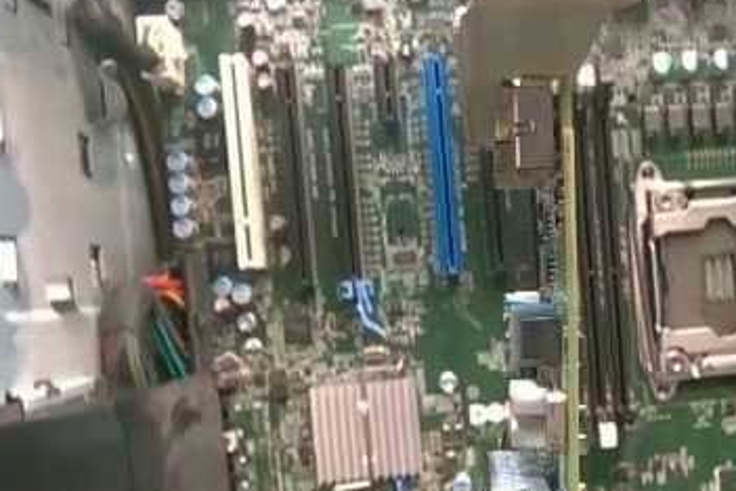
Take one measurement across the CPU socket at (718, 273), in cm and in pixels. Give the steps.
True size ≈ 8.3 cm
Endpoints: (713, 181), (725, 374)
Apparent size = √((725 − 713)² + (374 − 181)²) = 193 px
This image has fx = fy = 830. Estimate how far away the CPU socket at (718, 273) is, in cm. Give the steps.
Depth = focal length × true size / apparent size = 830 × 8.3 / 193 = 35.7 cm
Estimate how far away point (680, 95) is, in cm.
35.4
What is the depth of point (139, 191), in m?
0.332
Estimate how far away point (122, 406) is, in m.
0.238
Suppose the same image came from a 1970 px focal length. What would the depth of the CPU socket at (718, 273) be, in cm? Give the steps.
Depth = focal length × true size / apparent size = 1970 × 8.3 / 193 = 84.7 cm
